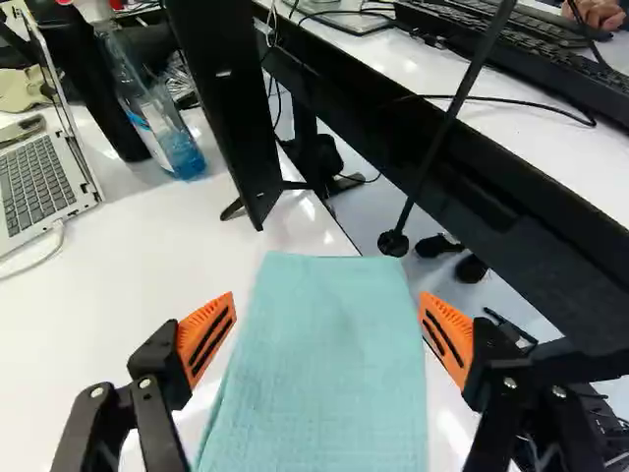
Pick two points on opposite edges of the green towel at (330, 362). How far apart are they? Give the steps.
Physical size ~ 19.6 cm
Edges: (230, 362), (423, 362)
Size in the image = 423 - 230 = 193 px
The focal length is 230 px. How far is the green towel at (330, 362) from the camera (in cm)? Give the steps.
Depth = focal length * physical size / size in the image = 230 * 19.6 / 193 = 23.4 cm
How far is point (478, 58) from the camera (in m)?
0.179
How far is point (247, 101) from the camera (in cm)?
20.4
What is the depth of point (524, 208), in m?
0.238
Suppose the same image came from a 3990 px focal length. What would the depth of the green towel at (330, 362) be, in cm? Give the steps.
Depth = focal length * physical size / size in the image = 3990 * 19.6 / 193 = 405.2 cm
